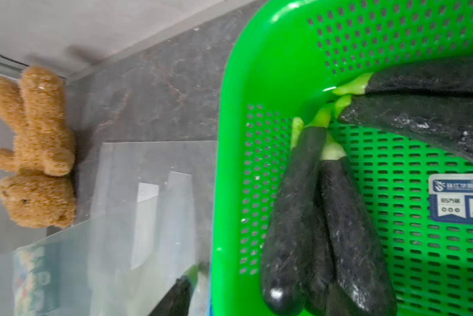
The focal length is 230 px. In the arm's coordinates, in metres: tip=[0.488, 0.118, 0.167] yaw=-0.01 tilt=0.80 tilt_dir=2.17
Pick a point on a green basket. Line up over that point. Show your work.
Green basket: at (389, 10)
Going straight down, the gripper lands at: (331, 248)
Offset right in the image ≈ 0.056 m
Offset up in the image ≈ 0.150 m
Image right, in the arm's axes = (cos(yaw), sin(yaw)) = (cos(-0.01), sin(-0.01)) = (1.000, -0.010)
Image up, in the arm's axes = (-sin(yaw), cos(yaw)) = (0.010, 1.000)
Move = offset right * image right + offset up * image up = 0.056 * (1.000, -0.010) + 0.150 * (0.010, 1.000) = (0.058, 0.149) m
New position = tip + move = (0.488, 0.118) + (0.058, 0.149) = (0.546, 0.267) m
Distance to move = sqrt(0.058^2 + 0.149^2) = 0.160 m
Lined up already (within 0.02 m)? 0.160 >= 0.02, so no
